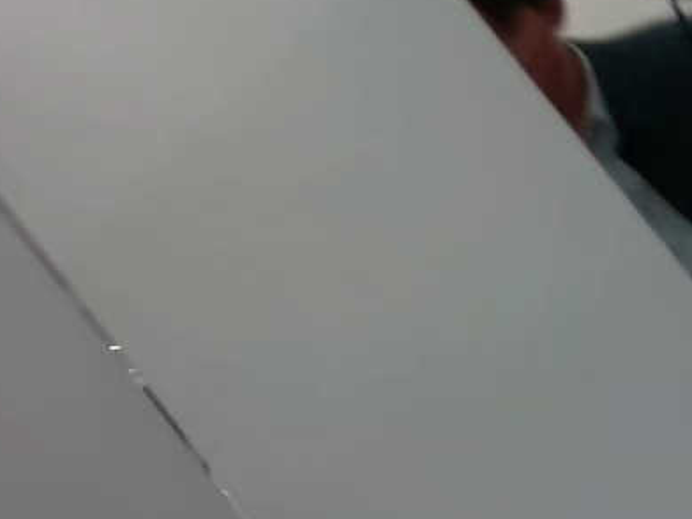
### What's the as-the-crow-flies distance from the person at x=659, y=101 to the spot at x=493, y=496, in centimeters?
78.8 centimeters

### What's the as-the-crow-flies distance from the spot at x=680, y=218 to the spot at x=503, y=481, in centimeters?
77.0 centimeters

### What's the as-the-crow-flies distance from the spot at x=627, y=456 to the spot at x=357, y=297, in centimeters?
23.0 centimeters

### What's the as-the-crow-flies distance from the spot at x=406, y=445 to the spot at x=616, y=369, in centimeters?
16.9 centimeters

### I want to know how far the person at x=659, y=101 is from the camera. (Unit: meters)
1.457 meters

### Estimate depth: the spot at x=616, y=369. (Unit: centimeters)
79.4 centimeters

